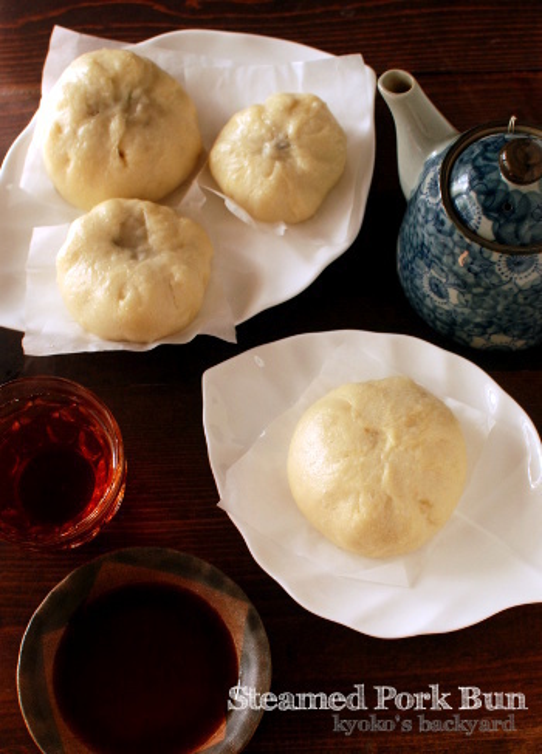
Query: Estimate depth: the teapot spout seen at (414, 126). Tell me briefly.
Result: The distance between the lens and the teapot spout seen at (414, 126) is 25.9 in.
Query: gripper aperture needed for the teapot spout seen at (414, 126)? Tell me briefly.
Result: The width across the teapot spout seen at (414, 126) works out to 1.0 in.
Query: Could you tell me whether the white parchment paper seen at (277, 502) would fit into a gap 3.6 in wide? Reply YES or NO.
Result: NO.
Query: Estimate the steamed pork bun seen at (378, 466)'s real width, not how big it looks in the image. Tell me briefly.
Result: The real width of the steamed pork bun seen at (378, 466) is roughly 3.3 in.
